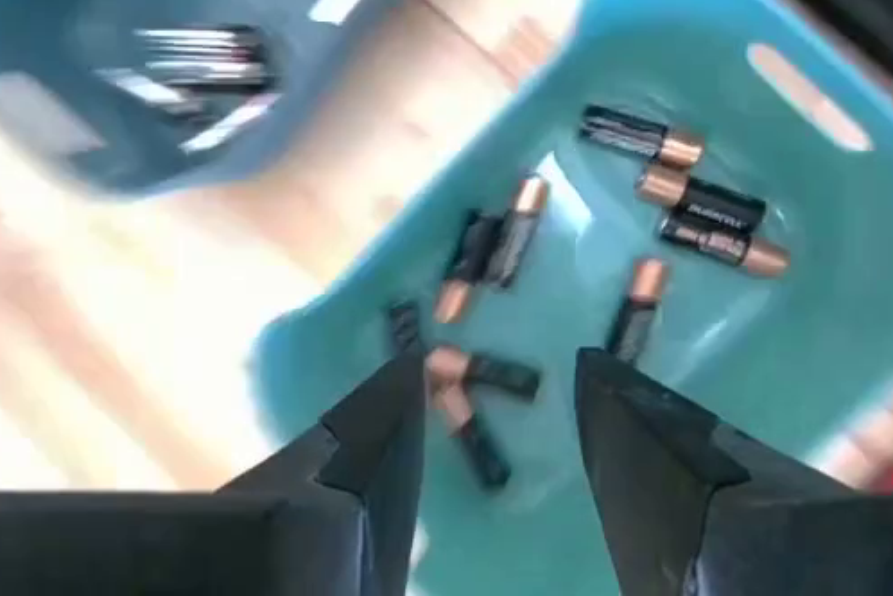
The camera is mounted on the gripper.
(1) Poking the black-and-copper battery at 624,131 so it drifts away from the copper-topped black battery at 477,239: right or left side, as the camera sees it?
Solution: left
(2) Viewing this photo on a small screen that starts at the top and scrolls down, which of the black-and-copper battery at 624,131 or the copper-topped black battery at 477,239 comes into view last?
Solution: the copper-topped black battery
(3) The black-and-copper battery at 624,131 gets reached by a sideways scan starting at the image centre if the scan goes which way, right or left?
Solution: right
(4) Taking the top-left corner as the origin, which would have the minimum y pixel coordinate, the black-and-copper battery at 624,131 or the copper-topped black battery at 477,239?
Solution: the black-and-copper battery
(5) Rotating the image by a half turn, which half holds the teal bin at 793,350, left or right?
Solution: left
